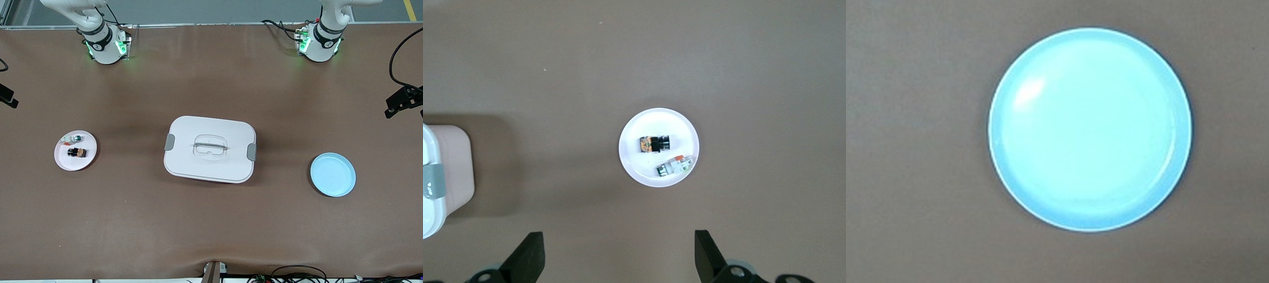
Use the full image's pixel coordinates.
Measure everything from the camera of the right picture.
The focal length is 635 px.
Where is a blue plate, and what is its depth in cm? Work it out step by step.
Pixel: (1089, 130)
Endpoints: (1089, 28), (1089, 231)
Apparent size = 231 - 28 = 203 px
Actual size: about 18.7 cm
Distance from the camera = focal length * actual size / apparent size = 635 * 18.7 / 203 = 58.5 cm
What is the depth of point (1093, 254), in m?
0.607
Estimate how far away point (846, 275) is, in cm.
60.6
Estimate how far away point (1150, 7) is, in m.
0.592
